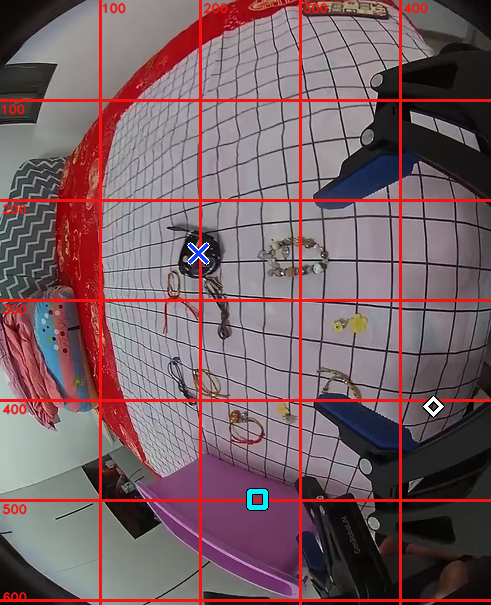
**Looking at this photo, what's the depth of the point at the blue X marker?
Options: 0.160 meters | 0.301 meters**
0.301 meters

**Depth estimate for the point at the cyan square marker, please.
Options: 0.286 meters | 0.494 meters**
0.286 meters

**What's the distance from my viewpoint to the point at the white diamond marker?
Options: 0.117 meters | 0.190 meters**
0.190 meters

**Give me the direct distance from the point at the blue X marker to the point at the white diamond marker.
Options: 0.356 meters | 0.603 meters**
0.356 meters

